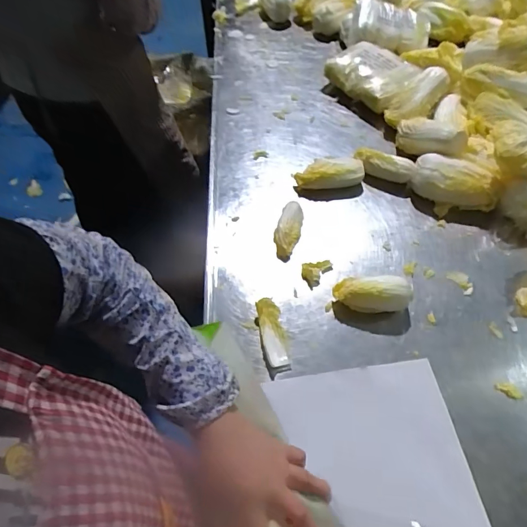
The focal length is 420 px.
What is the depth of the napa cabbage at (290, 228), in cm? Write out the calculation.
Edge pixels: (299, 203), (278, 258)
Physical size ≈ 10.3 cm
Size in the image = √((299 − 278)² + (258 − 203)²) = 59 px
Distance from the camera = focal length × physical size ÷ size in the image = 420 × 10.3 ÷ 59 = 73.3 cm
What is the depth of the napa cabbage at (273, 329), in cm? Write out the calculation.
Edge pixels: (264, 297), (279, 370)
Physical size ≈ 11.2 cm
Size in the image = √((279 − 264)² + (370 − 297)²) = 75 px
Distance from the camera = focal length × physical size ÷ size in the image = 420 × 11.2 ÷ 75 = 62.7 cm
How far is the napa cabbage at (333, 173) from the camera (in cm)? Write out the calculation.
Edge pixels: (293, 176), (364, 172)
Physical size ≈ 13.7 cm
Size in the image = √((364 − 293)² + (176 − 172)²) = 71 px
Distance from the camera = focal length × physical size ÷ size in the image = 420 × 13.7 ÷ 71 = 81.0 cm
